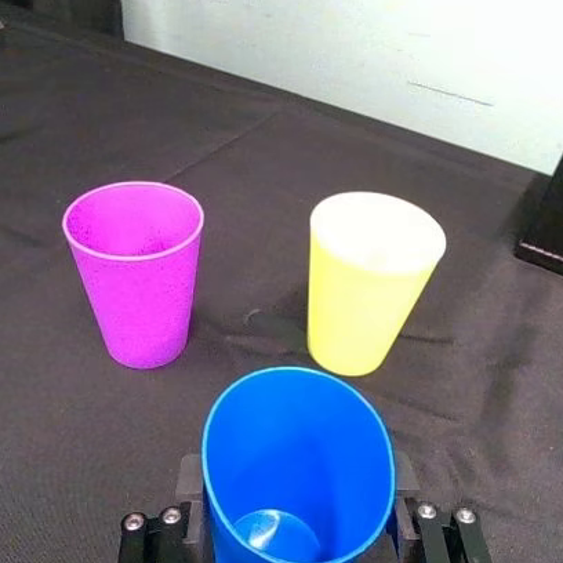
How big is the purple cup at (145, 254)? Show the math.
True span ≈ 9.1 cm
Opposite edges: (120, 184), (180, 352)
Apparent span = √((180 - 120)² + (352 - 184)²) = 178 px
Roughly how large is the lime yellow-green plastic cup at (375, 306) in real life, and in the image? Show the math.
True span ≈ 9.3 cm
Opposite edges: (374, 369), (379, 193)
Apparent span = √((379 - 374)² + (369 - 193)²) = 176 px
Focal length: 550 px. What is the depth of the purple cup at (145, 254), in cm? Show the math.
Depth = focal length × true span / apparent span = 550 × 9.1 / 178 = 28.1 cm
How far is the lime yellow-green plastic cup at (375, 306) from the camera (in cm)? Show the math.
Depth = focal length × true span / apparent span = 550 × 9.3 / 176 = 29.1 cm
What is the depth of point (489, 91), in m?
0.71
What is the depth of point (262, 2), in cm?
83.2
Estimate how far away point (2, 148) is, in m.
0.46
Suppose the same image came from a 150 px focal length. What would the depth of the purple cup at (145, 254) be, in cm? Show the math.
Depth = focal length × true span / apparent span = 150 × 9.1 / 178 = 7.7 cm
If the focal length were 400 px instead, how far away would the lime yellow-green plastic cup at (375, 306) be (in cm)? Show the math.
Depth = focal length × true span / apparent span = 400 × 9.3 / 176 = 21.1 cm
